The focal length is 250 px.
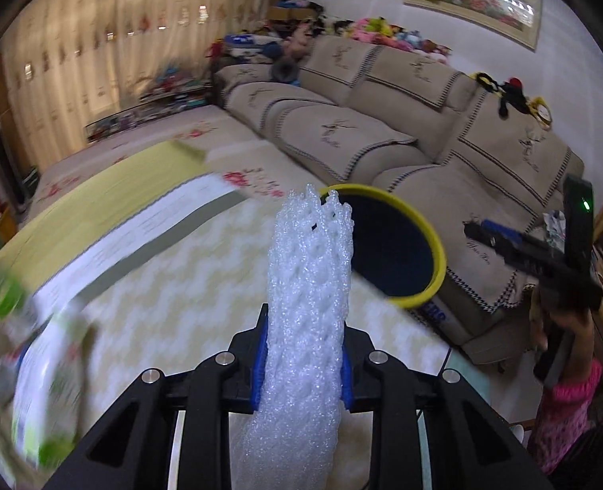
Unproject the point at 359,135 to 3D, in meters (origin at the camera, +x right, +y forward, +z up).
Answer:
(0.270, 1.037, 0.511)

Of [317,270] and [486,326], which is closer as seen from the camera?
[317,270]

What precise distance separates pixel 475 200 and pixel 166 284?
3.730ft

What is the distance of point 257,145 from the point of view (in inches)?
57.25

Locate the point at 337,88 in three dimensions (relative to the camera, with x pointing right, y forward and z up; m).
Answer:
(0.267, 1.531, 1.151)

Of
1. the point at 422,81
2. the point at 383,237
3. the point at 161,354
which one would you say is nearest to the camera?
the point at 161,354

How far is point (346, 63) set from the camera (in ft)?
4.66

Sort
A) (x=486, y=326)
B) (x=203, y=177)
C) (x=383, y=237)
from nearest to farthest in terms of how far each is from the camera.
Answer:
(x=203, y=177)
(x=383, y=237)
(x=486, y=326)

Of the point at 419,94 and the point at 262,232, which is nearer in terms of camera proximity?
the point at 262,232

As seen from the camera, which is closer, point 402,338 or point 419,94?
point 402,338

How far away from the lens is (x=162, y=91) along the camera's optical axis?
1.76 m

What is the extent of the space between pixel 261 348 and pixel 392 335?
16.0 centimetres

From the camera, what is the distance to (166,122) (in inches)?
66.10

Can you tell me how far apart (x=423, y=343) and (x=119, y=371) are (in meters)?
0.27

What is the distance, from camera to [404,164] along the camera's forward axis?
3.373 ft

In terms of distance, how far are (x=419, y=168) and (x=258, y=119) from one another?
1045mm

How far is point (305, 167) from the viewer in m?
1.33

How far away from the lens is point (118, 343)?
0.15 m

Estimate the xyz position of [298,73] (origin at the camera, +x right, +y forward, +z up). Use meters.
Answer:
(-0.020, 1.725, 1.474)

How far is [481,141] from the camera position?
0.94 meters

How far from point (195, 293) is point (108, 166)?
1697mm

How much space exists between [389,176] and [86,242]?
976 millimetres

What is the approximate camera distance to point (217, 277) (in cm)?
21.5
